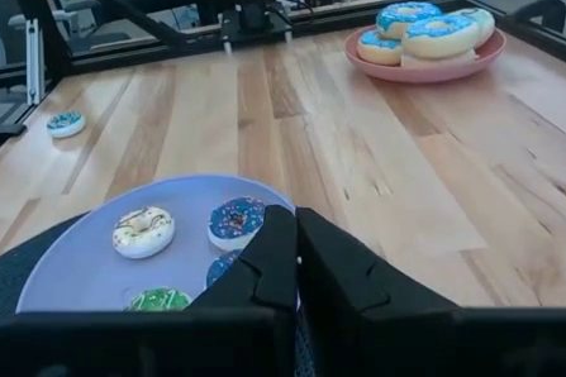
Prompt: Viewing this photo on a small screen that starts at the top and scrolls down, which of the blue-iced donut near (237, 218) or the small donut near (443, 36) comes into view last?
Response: the blue-iced donut

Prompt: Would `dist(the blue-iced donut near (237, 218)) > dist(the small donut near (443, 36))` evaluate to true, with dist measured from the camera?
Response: no

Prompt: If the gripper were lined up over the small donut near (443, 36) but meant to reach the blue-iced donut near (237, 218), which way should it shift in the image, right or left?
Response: left

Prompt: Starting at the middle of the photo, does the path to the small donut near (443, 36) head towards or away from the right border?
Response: towards

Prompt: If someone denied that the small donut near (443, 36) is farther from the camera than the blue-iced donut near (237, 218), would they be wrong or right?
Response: wrong

